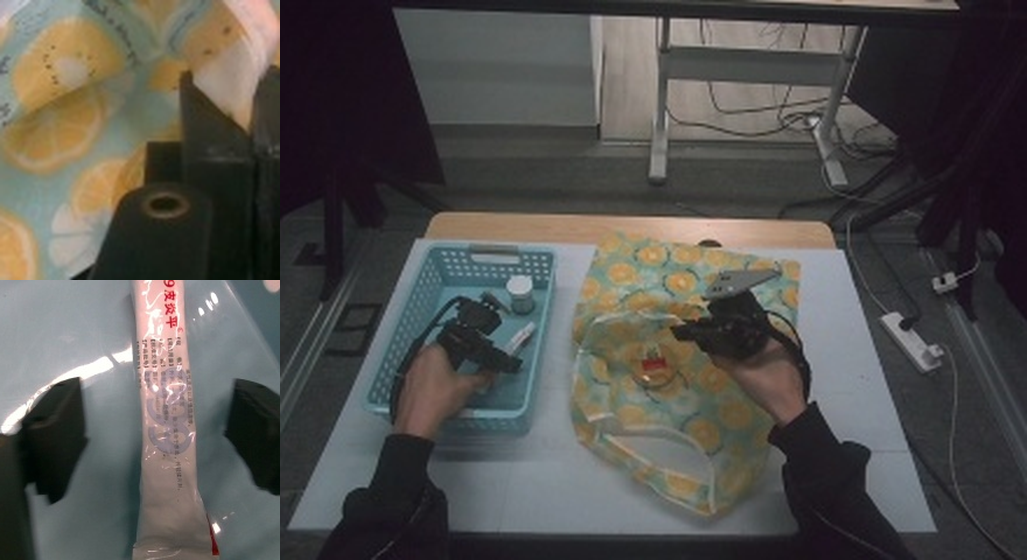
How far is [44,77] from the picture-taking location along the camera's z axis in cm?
22.4

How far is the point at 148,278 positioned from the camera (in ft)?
0.20

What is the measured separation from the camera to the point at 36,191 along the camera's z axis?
0.788ft

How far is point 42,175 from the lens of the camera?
0.794 ft

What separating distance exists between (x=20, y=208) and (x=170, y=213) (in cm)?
17.3

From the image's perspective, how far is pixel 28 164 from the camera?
241mm

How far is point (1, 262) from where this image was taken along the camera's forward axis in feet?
0.75

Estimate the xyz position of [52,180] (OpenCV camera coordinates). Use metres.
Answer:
(-0.034, 0.016, 0.241)

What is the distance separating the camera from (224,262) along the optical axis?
0.08 m

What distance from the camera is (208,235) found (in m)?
0.07

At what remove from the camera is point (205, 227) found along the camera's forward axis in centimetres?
7.0

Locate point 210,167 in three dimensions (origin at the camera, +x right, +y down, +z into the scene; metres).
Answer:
(0.010, 0.004, 0.081)

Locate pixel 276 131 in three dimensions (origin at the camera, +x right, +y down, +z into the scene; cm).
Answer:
(2.0, -0.1, 8.5)
